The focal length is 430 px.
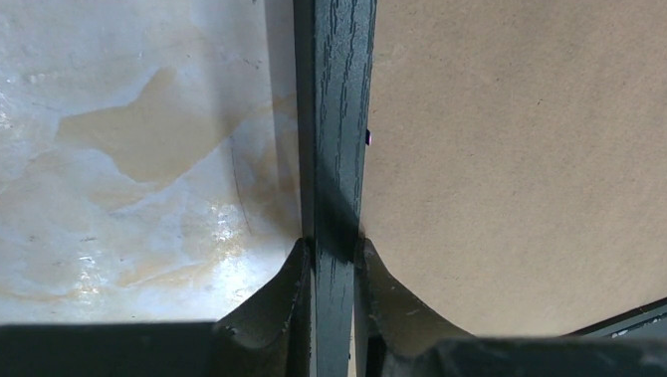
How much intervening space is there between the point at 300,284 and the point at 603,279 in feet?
0.71

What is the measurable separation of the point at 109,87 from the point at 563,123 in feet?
0.47

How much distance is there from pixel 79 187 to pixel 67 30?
0.04 meters

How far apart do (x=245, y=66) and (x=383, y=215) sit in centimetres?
6.9

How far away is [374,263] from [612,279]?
0.20m

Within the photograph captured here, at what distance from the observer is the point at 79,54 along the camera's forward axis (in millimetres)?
93

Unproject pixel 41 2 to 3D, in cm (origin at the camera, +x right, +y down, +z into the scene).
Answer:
(-5.8, -3.7, 8.6)

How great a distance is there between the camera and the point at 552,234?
0.639ft

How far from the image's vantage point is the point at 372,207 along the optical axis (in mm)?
144

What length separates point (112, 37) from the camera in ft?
0.31

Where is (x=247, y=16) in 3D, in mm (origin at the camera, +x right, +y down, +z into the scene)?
(-20, -40, 101)

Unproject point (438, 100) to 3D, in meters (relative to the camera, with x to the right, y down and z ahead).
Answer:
(0.031, -0.026, 0.127)

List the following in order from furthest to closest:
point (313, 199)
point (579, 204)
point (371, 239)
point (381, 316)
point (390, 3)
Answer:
point (579, 204)
point (371, 239)
point (313, 199)
point (390, 3)
point (381, 316)

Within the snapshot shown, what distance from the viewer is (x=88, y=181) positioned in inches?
4.41

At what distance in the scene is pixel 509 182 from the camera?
161 mm

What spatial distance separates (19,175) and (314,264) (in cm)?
8.5

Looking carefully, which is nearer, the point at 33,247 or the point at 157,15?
the point at 157,15

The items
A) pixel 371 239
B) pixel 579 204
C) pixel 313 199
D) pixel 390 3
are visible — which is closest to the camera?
pixel 390 3

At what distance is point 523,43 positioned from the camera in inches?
4.90

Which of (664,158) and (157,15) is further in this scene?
(664,158)

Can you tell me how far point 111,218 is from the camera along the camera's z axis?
0.12m

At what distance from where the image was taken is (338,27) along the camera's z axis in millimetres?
101

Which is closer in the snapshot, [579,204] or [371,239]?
[371,239]
